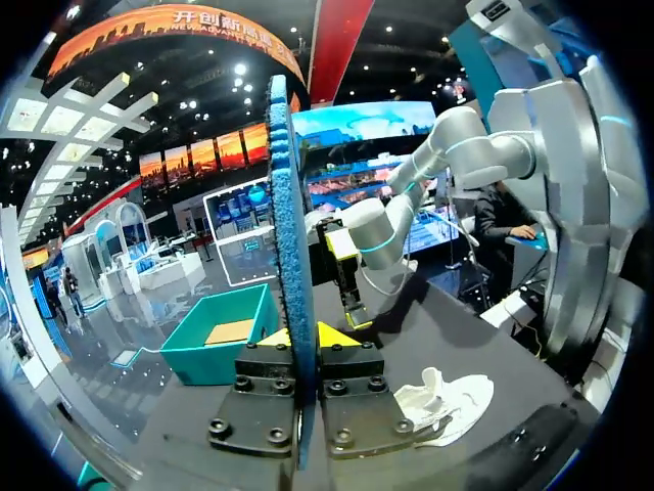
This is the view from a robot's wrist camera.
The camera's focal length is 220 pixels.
how far is it the surface at (420,352) to the insole at pixel (285,225)
about 0.54 m
Which is the more distant of the insole at pixel (285,225) and the surface at (434,230)?
the surface at (434,230)
Is it the surface at (192,195) or the surface at (395,82) that's closer to the camera?
the surface at (395,82)
Depth of the surface at (430,77) from the viewer?
about 3.78 m
distance camera the surface at (155,129)
about 3.92 m
Estimate how far from the lens the surface at (231,78) is.
about 3.37 m
dist the surface at (155,129) to the surface at (231,78)?
about 2.60 m
